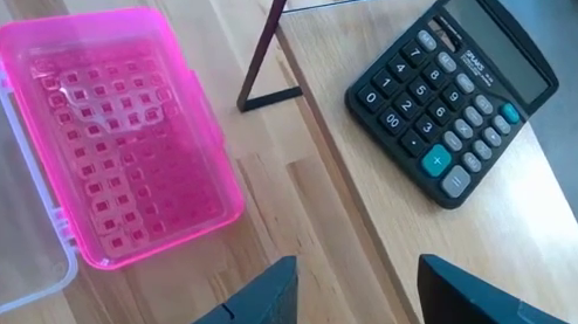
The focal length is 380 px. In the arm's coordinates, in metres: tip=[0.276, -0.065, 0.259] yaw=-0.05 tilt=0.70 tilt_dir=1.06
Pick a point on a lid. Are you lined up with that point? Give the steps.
Lid: at (18, 226)
Going straight down, the gripper lands at: (235, 294)
Gap right in the picture ≈ -0.176 m
Gap up in the picture ≈ 0.050 m
Picture right, in the arm's axes = (cos(yaw), sin(yaw)) = (cos(-0.05), sin(-0.05)) = (0.999, -0.050)
Picture up, in the arm's axes = (-sin(yaw), cos(yaw)) = (0.050, 0.999)
Move = gap right × picture right + gap up × picture up = -0.176 × (0.999, -0.050) + 0.050 × (0.050, 0.999) = (-0.173, 0.059) m
Goal = tip + move = (0.276, -0.065) + (-0.173, 0.059) = (0.103, -0.006) m
Distance to move = √((-0.173)² + 0.059²) = 0.183 m
Lined up (within 0.02 m)? 0.183 ≥ 0.02, so no
